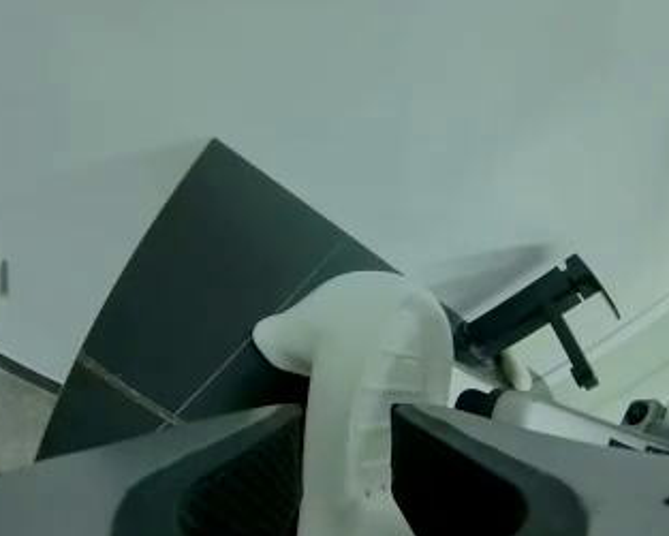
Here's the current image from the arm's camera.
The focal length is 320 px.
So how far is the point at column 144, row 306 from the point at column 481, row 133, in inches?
11.6 in
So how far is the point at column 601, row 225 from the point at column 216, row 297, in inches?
18.2 in
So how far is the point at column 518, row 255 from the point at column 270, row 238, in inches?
12.3 in
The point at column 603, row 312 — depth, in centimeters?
49.6 cm
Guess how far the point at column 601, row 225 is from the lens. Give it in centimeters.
35.1 cm
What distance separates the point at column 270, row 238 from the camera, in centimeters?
24.1 cm
